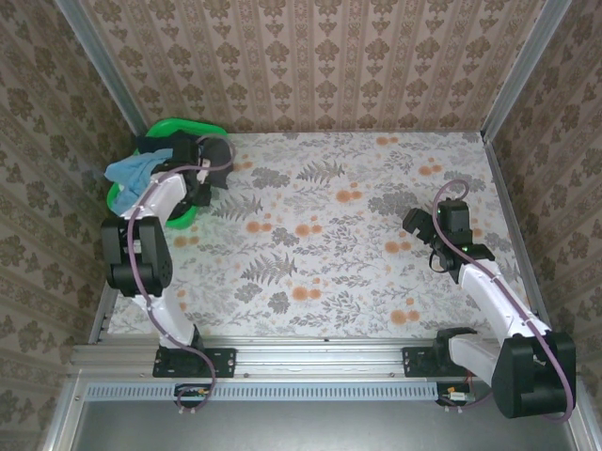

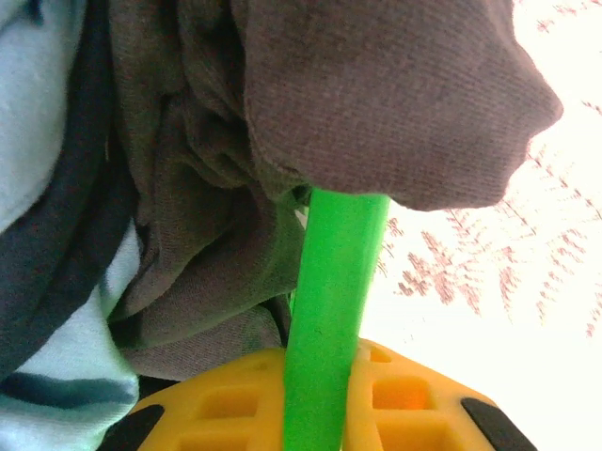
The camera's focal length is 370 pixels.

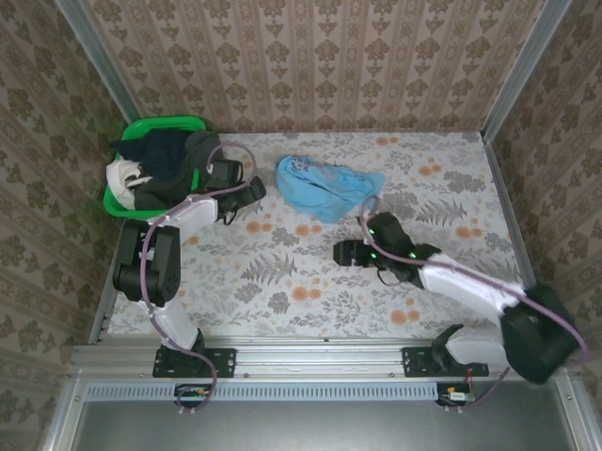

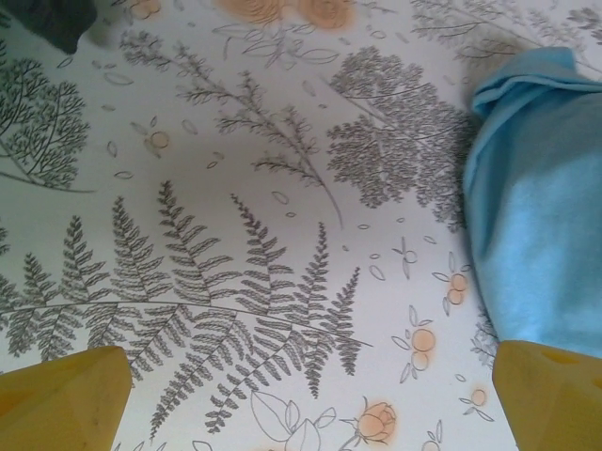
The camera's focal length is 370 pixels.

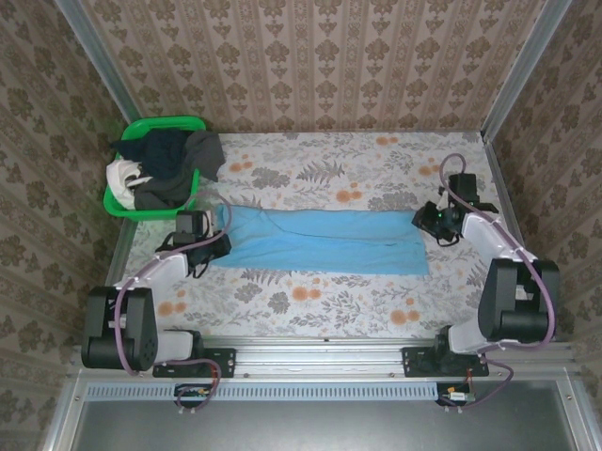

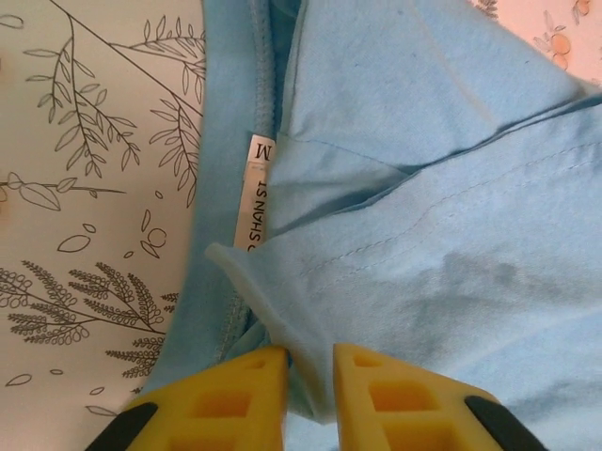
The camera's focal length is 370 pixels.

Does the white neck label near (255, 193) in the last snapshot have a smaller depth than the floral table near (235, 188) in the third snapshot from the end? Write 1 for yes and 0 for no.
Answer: 1
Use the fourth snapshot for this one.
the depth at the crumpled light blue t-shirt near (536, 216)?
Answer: approx. 6.6 inches
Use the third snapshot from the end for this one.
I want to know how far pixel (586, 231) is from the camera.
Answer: approx. 6.3 inches
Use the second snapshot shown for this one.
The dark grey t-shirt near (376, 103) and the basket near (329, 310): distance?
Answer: approx. 1.6 inches
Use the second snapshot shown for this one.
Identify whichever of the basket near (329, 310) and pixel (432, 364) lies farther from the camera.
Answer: pixel (432, 364)
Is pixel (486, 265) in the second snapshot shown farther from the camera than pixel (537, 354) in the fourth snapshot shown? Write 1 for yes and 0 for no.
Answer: 1
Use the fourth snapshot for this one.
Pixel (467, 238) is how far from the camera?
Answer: approx. 7.8 inches
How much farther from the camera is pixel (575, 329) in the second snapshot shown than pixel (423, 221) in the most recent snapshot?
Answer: 1.0 inches
